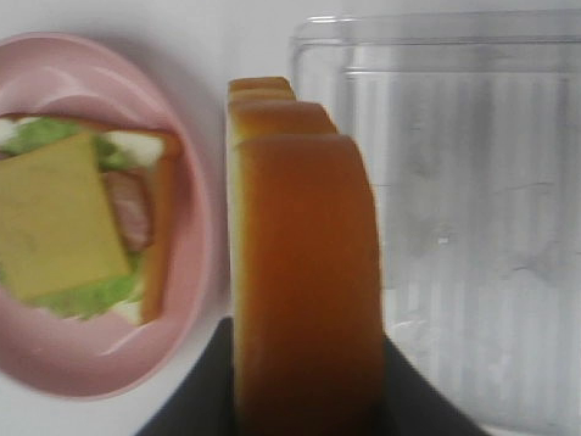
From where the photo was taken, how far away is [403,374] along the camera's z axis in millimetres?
93

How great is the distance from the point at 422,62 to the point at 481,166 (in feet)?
0.19

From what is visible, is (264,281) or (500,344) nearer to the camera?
(264,281)

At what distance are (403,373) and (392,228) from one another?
0.731 feet

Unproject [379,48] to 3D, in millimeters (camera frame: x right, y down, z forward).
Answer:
(45, -86, 306)

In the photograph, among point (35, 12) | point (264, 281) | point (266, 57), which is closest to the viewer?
point (264, 281)

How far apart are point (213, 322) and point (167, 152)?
0.10 m

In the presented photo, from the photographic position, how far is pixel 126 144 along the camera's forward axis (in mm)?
329

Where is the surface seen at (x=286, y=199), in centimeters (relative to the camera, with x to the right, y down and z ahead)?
(0.0, -0.2, 7.6)

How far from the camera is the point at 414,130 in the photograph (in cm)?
30.4

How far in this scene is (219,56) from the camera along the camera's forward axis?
1.097ft

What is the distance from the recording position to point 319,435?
0.254ft

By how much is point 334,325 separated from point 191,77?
0.941 feet

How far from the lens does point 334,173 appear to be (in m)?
0.08

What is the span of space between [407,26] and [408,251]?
113 millimetres

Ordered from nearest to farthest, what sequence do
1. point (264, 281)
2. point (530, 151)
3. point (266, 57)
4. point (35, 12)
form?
point (264, 281)
point (530, 151)
point (266, 57)
point (35, 12)

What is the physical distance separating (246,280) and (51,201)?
0.29 m

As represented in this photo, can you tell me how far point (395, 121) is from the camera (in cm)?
30.7

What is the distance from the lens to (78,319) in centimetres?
35.3

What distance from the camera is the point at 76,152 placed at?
0.33 metres

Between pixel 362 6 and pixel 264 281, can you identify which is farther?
pixel 362 6

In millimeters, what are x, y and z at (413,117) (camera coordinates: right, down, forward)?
(61, -50, 304)

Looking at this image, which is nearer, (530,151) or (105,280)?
(530,151)
